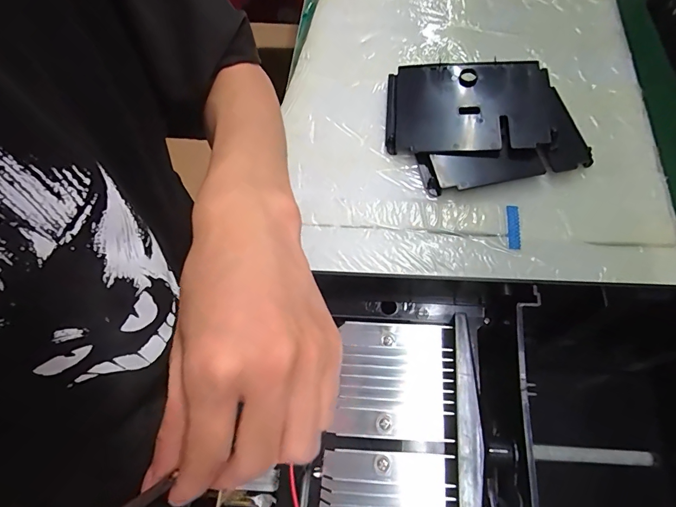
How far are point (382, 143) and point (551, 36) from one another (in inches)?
11.78

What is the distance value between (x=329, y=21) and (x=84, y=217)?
1.582ft

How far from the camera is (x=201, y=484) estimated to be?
6.49 inches

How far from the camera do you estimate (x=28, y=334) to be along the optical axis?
24.6 cm

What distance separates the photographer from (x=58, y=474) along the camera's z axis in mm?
286

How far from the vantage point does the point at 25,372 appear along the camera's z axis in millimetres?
252

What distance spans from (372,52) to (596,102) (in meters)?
0.279

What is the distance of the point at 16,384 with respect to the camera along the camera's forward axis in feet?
0.817

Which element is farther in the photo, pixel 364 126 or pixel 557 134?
pixel 364 126

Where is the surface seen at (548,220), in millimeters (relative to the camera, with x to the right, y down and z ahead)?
(214, -34, 381)

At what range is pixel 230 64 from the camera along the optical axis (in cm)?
31.5

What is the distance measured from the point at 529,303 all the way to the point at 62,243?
26.6 centimetres

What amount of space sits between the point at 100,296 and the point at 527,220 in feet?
1.202

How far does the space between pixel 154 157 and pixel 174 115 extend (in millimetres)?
36

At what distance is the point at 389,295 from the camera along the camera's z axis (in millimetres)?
261

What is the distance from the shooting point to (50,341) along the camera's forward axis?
25.9 cm

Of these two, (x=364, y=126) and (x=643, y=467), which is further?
(x=364, y=126)

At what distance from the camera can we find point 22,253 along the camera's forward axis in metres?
0.226

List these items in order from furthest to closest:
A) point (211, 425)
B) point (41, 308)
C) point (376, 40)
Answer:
point (376, 40), point (41, 308), point (211, 425)

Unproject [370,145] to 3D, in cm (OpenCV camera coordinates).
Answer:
(3.9, -12.3, 45.1)

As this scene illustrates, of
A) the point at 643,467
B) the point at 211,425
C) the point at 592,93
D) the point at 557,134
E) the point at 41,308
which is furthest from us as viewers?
the point at 592,93

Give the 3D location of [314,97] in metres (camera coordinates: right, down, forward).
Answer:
(-0.026, -0.190, 0.494)
